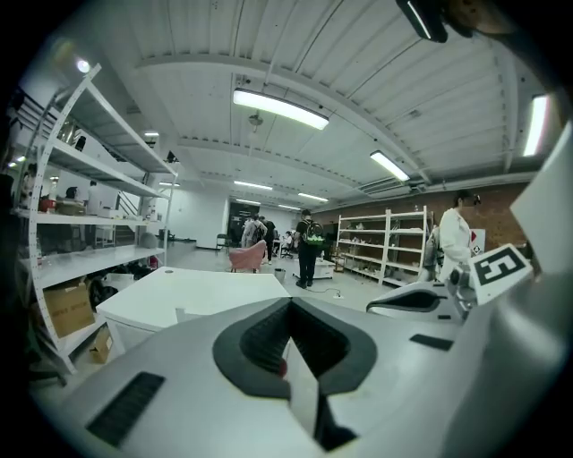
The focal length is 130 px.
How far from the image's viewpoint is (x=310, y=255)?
2625 millimetres

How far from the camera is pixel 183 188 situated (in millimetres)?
4635

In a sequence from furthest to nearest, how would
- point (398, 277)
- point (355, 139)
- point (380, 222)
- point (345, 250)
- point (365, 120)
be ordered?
point (345, 250), point (380, 222), point (398, 277), point (355, 139), point (365, 120)

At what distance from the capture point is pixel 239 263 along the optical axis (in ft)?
8.515

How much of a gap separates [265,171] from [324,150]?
2055mm

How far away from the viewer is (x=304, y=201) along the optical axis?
210.01 inches

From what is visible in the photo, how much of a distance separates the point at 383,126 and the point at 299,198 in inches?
153.28

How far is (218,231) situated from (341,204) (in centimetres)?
511.3

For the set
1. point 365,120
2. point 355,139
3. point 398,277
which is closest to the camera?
point 365,120

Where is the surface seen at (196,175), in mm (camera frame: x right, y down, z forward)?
(-3244, -1923, 4074)

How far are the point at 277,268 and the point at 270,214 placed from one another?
282.1cm

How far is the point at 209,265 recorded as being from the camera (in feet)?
10.799

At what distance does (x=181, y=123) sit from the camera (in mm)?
1837

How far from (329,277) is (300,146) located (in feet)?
10.853

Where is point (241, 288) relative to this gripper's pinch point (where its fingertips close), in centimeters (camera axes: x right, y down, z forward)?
(-27.2, 28.3, 59.8)

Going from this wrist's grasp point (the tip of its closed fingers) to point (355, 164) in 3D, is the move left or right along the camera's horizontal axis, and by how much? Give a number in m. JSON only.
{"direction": "right", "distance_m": 1.630}

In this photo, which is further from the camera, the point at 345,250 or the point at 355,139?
the point at 345,250

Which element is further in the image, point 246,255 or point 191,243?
point 191,243

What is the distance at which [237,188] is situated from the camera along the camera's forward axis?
491.1cm

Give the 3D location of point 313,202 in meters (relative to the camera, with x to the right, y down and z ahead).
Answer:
(1.060, -1.102, 5.359)

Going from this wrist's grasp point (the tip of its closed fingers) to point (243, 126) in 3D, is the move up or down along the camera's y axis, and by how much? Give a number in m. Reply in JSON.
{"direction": "up", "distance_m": 1.990}

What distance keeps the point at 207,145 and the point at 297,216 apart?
4044 millimetres

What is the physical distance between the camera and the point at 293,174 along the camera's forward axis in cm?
399.7

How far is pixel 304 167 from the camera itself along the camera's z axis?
3272 millimetres

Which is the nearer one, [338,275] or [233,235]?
[338,275]

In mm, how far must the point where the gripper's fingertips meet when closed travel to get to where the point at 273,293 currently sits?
666

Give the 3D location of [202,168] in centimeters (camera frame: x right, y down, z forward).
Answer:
(-289.5, -208.7, 392.1)
